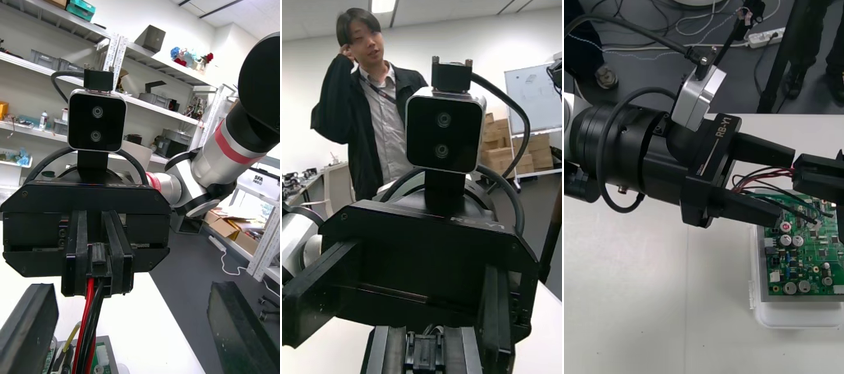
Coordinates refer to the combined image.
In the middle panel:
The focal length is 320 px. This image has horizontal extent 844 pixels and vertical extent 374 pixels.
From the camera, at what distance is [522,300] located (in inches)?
6.26

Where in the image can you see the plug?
(423, 363)

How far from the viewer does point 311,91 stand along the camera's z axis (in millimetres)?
4697

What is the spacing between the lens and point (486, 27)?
17.035 feet

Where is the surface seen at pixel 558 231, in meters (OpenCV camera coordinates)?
(0.466, 0.151, 1.095)

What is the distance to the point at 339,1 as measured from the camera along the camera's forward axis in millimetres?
3946

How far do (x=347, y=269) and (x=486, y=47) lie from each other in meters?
5.63

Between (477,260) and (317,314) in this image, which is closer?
(317,314)

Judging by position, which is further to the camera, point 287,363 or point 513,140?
point 513,140

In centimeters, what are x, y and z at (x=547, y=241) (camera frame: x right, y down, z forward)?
(44.0, 19.0, 112.3)

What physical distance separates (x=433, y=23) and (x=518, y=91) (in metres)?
1.90

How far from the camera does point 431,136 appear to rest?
175 mm

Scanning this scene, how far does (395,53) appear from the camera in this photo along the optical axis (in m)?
5.08

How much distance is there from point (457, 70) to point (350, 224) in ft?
0.33

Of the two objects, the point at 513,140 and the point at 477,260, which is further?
the point at 513,140

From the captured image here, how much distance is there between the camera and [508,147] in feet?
15.68

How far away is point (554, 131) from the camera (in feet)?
15.13

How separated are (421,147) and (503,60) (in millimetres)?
5565
